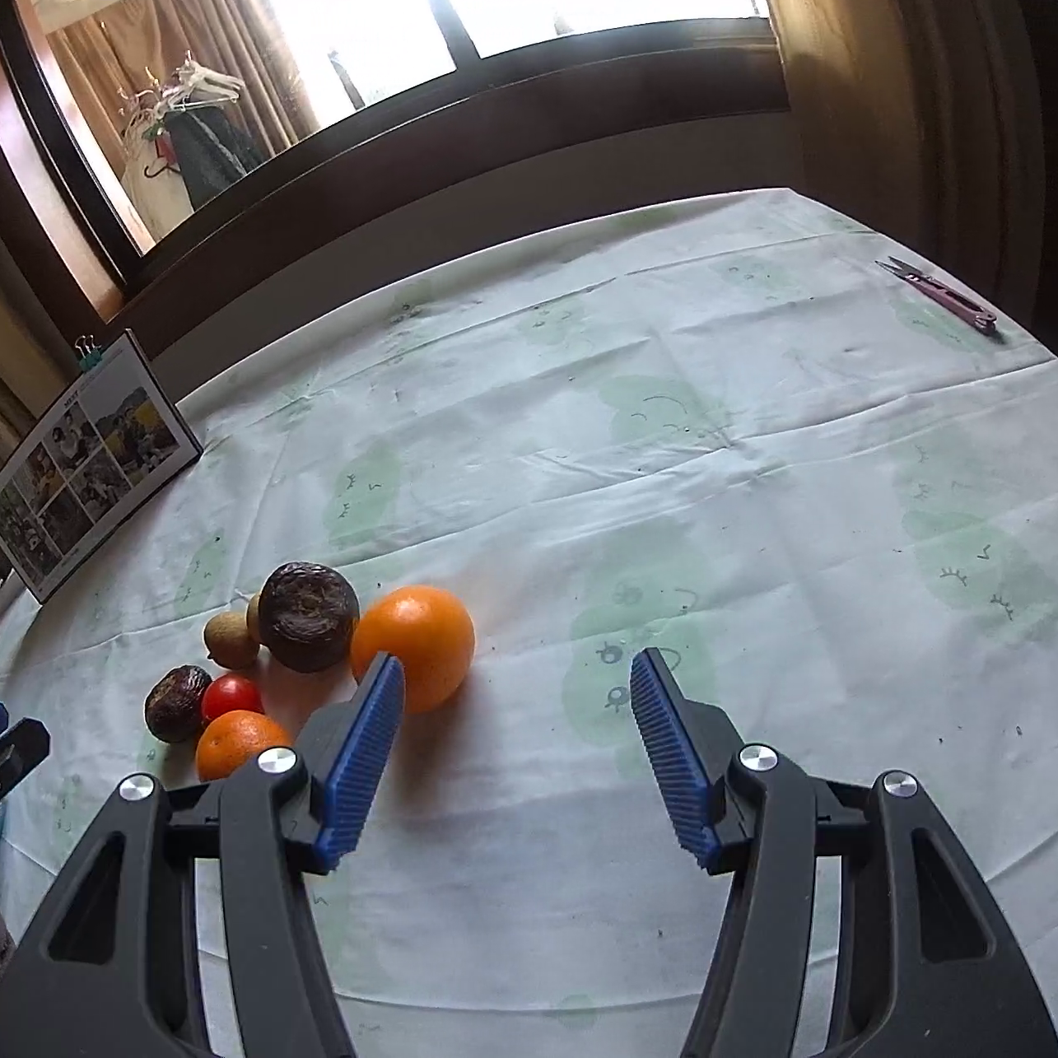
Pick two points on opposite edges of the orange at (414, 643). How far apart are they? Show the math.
Physical size ≈ 3.5 cm
Endpoints: (367, 611), (464, 676)
Size in pixels = √((464 − 367)² + (676 − 611)²) = 117 px
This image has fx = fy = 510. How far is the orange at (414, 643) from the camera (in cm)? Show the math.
Depth = focal length × physical size ÷ size in pixels = 510 × 3.5 ÷ 117 = 15.3 cm
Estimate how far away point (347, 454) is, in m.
0.282
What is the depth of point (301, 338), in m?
0.419
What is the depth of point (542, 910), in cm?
10.7
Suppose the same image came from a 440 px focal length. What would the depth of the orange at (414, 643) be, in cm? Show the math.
Depth = focal length × physical size ÷ size in pixels = 440 × 3.5 ÷ 117 = 13.2 cm
